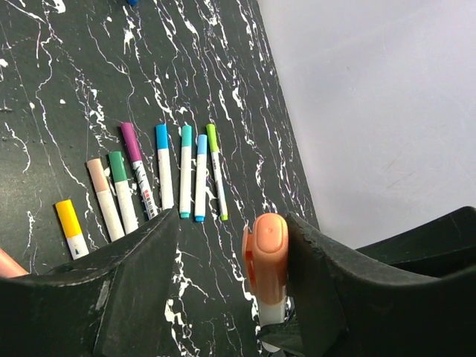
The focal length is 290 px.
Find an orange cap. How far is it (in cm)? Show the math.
Position in the image: (265, 245)
Endpoints: (243, 259), (286, 259)
Span in pixels = 286 - 243 = 43 px
Real span ≈ 1.7 cm
Distance = focal length · real span / span in pixels = 290 · 1.7 / 43 = 11.5 cm
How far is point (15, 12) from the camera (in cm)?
24.2
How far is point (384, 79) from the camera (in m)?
0.64
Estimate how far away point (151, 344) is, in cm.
10.3
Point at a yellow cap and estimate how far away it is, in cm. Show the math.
Position in the image: (71, 228)
Endpoints: (62, 201), (74, 235)
Span in pixels = √((74 - 62)² + (235 - 201)²) = 36 px
Real span ≈ 2.9 cm
Distance = focal length · real span / span in pixels = 290 · 2.9 / 36 = 23.4 cm
